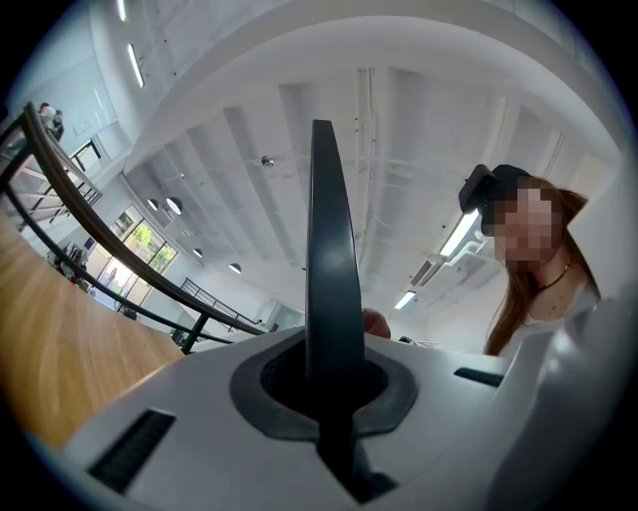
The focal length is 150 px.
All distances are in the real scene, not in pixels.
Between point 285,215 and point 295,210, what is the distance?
0.45 metres

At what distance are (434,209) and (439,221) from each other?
278 millimetres

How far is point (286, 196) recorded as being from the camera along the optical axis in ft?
11.64

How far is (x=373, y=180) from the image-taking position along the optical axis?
2.38 metres

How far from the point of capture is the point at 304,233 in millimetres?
4393

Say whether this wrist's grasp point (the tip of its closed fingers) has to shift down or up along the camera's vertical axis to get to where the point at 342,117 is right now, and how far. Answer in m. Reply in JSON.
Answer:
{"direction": "up", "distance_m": 2.111}

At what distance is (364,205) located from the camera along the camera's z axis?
2.71m

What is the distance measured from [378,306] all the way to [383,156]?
5.32 metres

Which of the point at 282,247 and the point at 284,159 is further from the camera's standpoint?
the point at 282,247

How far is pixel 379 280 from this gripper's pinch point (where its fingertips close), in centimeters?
486.8

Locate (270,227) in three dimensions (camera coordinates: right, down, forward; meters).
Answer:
(-1.516, -0.850, 4.720)

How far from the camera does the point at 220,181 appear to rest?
12.764 ft

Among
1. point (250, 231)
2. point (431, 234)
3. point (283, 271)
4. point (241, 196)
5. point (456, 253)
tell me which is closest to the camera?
point (456, 253)

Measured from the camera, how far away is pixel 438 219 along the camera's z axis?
228.3 cm

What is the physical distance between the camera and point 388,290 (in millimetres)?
4660

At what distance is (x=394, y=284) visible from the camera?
4.31 meters

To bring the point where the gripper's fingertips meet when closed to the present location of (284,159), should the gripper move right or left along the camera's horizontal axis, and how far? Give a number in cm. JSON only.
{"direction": "left", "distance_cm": 69.1}

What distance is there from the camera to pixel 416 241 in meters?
2.86

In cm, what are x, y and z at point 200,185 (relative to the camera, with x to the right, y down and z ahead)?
(-391.2, -229.0, 406.9)

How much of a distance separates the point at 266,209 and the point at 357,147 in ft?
9.83

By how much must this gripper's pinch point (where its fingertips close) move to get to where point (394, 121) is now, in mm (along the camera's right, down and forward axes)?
(1046, -1870, 1435)

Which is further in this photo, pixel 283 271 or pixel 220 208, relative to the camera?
pixel 283 271

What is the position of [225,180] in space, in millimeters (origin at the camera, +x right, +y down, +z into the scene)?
(-2692, -2151, 3783)

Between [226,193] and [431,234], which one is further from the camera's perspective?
[226,193]

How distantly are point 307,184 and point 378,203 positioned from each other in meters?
1.51

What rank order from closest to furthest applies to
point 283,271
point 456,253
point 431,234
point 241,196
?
1. point 456,253
2. point 431,234
3. point 241,196
4. point 283,271

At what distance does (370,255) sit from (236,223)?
182.10 inches
